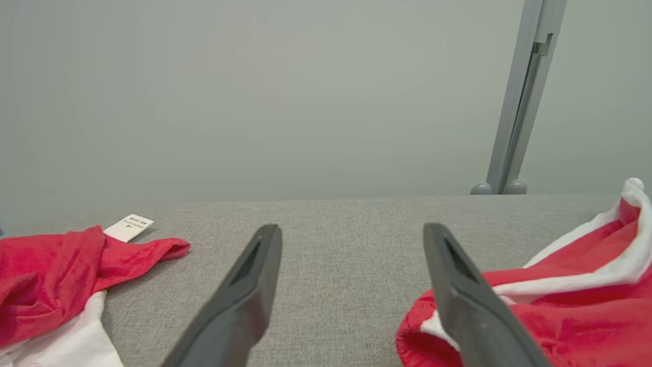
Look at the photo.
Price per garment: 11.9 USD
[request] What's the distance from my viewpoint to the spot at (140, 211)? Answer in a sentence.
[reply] From where the picture was taken, the spot at (140, 211) is about 360 millimeters away.
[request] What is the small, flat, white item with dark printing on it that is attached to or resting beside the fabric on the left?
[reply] A tag or label
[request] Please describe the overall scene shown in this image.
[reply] Two dark gripper fingers extend over a grey, textured surface with a plain, pale backdrop behind it. Red and white fabric items lie to the left and right, and a metallic post stands toward the right in the background.
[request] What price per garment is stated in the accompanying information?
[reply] The stated price per garment is 11.9 USD.
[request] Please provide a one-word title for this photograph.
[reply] Workspace
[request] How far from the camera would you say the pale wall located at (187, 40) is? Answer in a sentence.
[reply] The depth of the pale wall located at (187, 40) is 564 millimeters.
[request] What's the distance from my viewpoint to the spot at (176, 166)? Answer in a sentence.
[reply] The depth of the spot at (176, 166) is 655 millimeters.
